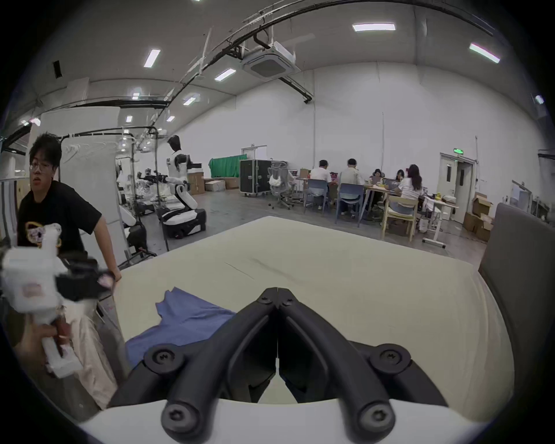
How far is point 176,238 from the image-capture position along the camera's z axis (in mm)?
2207

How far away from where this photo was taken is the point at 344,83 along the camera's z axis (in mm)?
4326

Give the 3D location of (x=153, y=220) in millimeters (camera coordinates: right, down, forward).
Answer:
(-2931, -53, 3206)

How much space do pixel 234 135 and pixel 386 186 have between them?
8.080 meters

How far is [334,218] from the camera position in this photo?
3362 millimetres

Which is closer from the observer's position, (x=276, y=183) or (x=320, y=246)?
(x=320, y=246)

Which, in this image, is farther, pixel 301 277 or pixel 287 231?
pixel 287 231

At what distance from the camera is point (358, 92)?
4.195 meters

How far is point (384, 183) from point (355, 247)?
10.782ft

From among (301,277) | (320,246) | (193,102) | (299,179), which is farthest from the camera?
(193,102)

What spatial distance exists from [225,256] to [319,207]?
355.0cm

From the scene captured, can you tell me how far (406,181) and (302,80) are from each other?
6.221 m

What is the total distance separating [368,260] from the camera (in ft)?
2.811

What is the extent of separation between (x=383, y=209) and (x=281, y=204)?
2751 millimetres

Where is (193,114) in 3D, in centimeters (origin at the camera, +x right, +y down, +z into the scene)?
(-543.3, -701.6, 827.6)

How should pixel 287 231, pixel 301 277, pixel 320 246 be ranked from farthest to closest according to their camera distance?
pixel 287 231 → pixel 320 246 → pixel 301 277

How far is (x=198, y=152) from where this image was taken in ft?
33.908

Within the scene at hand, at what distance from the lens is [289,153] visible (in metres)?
6.592

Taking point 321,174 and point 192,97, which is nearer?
point 321,174

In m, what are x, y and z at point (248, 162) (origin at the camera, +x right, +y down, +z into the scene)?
(-0.962, -2.025, 5.248)

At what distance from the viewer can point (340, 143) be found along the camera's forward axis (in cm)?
522.7

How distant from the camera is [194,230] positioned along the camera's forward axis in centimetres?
239.4

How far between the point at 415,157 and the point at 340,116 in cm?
298.3
